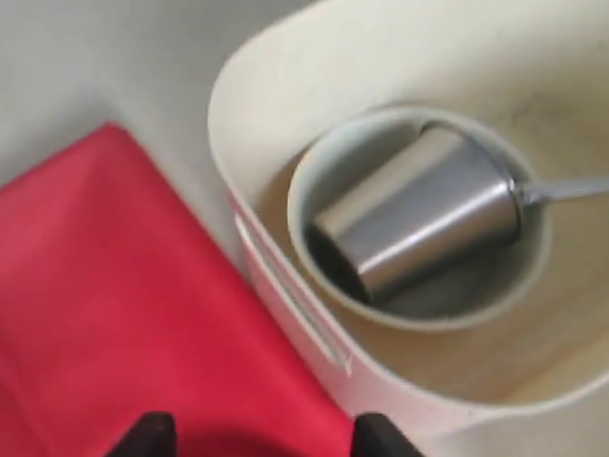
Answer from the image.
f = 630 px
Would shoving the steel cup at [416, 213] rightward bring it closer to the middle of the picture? no
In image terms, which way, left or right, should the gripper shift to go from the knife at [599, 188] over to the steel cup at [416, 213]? left
